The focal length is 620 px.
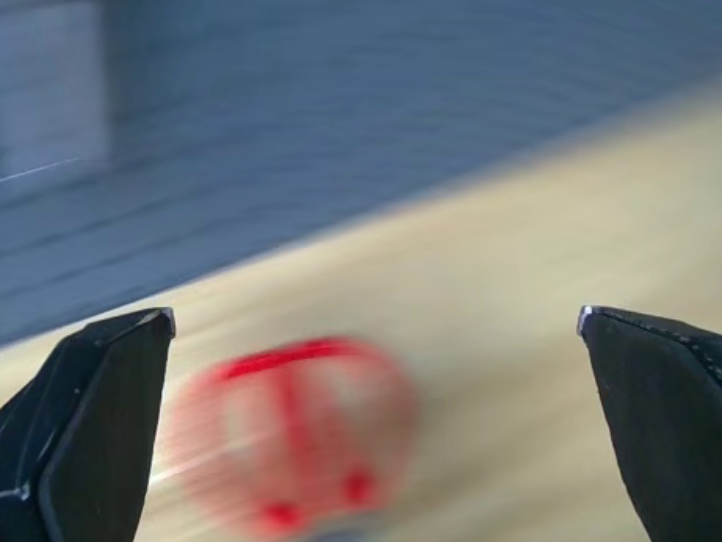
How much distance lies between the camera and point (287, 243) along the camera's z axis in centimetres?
33.3

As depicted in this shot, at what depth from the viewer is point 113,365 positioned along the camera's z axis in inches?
3.00

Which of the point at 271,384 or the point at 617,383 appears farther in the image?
the point at 271,384

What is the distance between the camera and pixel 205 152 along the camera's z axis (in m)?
0.267

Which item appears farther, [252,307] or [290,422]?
[252,307]

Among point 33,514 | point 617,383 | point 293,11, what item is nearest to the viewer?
point 33,514

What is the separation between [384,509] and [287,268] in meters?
0.133

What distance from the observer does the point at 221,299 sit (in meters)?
0.310

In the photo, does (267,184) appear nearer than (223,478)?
No

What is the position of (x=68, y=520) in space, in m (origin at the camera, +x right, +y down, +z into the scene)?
(-0.031, 0.026, 0.063)

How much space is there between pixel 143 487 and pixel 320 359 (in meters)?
0.201

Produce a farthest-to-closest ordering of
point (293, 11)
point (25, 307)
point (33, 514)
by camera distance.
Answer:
1. point (25, 307)
2. point (293, 11)
3. point (33, 514)

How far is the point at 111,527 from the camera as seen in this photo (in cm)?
7.4

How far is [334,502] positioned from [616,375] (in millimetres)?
173

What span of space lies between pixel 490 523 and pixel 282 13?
212 mm

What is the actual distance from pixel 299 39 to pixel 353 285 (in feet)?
0.399

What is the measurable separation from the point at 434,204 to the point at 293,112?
0.109 meters

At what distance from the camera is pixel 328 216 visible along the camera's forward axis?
334mm

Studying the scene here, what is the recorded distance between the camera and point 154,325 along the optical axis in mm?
95

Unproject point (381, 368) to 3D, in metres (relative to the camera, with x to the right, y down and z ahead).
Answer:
(0.009, 0.045, 0.284)

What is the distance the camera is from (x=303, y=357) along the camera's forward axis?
0.288 metres

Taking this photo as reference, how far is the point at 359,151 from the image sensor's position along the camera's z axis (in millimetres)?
313

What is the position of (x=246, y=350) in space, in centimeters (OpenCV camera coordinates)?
(-5.4, 3.8, 29.1)
